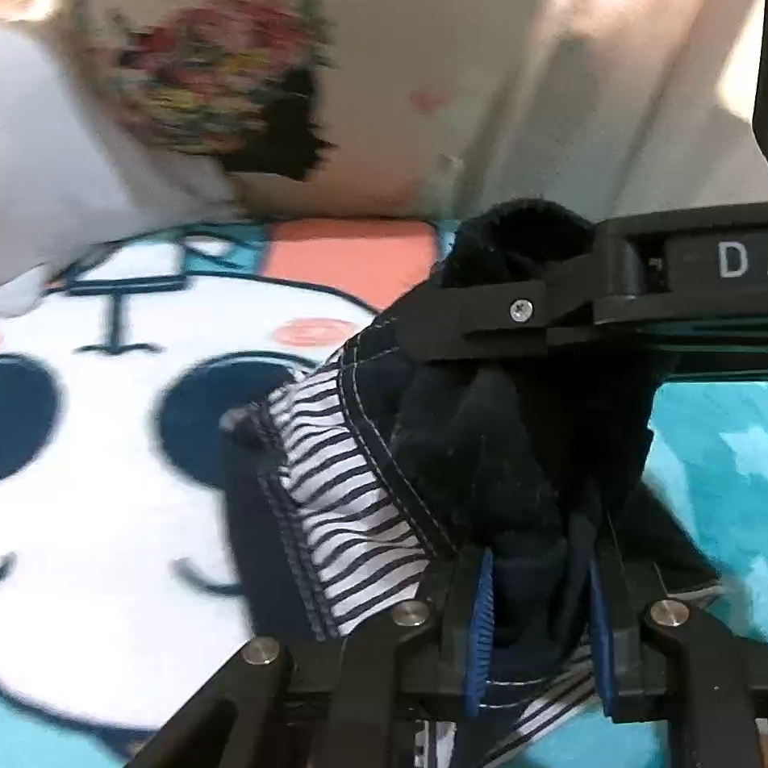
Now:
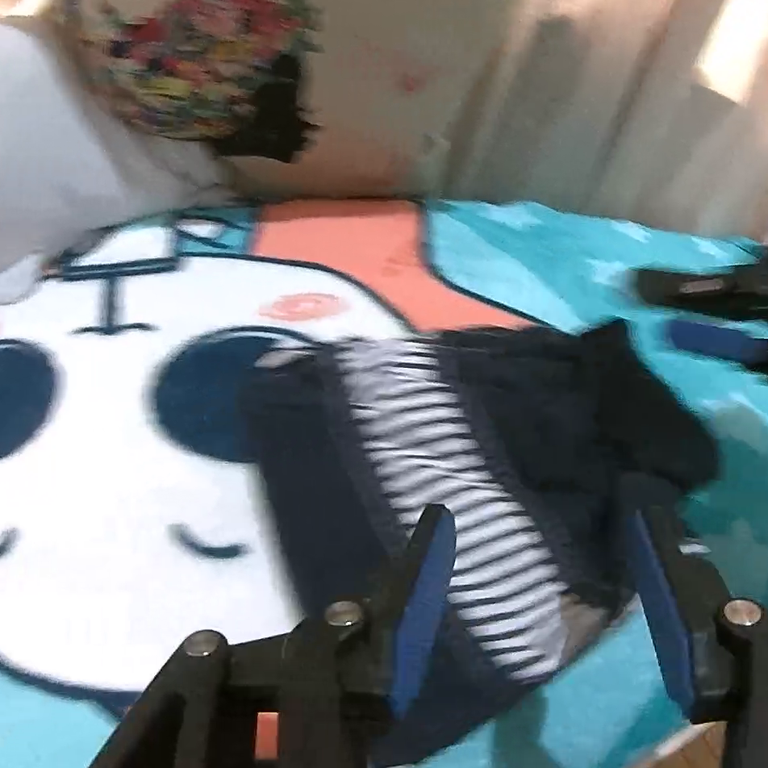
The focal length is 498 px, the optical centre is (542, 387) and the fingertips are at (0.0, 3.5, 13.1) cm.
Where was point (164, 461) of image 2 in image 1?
[167, 491]
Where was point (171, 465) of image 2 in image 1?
[173, 494]
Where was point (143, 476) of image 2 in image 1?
[144, 505]
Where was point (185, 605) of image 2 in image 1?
[187, 644]
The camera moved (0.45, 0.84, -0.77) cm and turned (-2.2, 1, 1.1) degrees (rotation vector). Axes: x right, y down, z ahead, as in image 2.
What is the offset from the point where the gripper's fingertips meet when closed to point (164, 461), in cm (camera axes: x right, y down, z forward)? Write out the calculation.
In image 1: (167, 491)
Lens distortion: too large to triangulate
Depth by eye ≈ 16.8 cm
Right of the camera ≈ -16.4 cm
Down from the camera ≈ 3.2 cm
Offset = (right, down, depth) - fingertips = (-16.4, 3.2, 16.8) - (0.0, 3.5, 13.1) = (-16.4, -0.3, 3.7) cm
Between the fingers? no
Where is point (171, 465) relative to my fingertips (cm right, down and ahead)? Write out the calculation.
In image 1: (173, 494)
Lens distortion: too large to triangulate
Depth by eye ≈ 16.9 cm
Right of the camera ≈ -16.1 cm
Down from the camera ≈ 3.4 cm
Offset = (right, down, depth) - fingertips = (-16.1, 3.4, 16.9) - (0.0, 3.5, 13.1) = (-16.1, -0.1, 3.8) cm
Between the fingers? no
